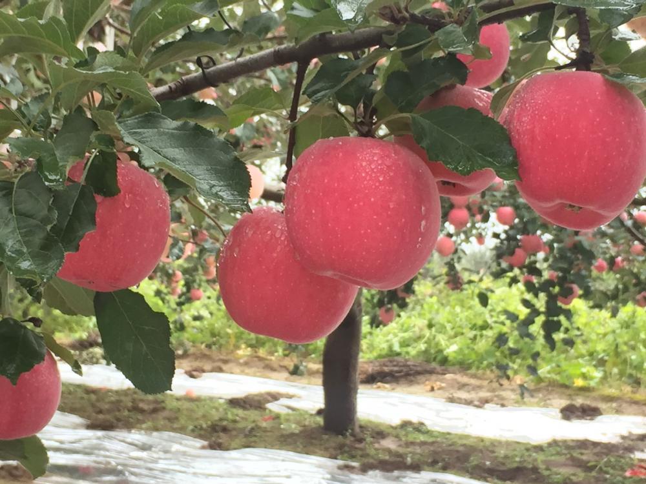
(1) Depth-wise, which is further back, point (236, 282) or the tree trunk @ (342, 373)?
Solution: The tree trunk @ (342, 373).
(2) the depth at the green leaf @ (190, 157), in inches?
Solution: ~21.5 in.
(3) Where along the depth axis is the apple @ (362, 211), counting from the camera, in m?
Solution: ~0.597 m.
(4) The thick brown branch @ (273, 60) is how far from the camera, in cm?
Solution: ~67.1 cm.
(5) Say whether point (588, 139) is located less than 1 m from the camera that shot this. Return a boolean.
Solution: True
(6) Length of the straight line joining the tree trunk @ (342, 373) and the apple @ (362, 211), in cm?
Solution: ~197.9 cm.
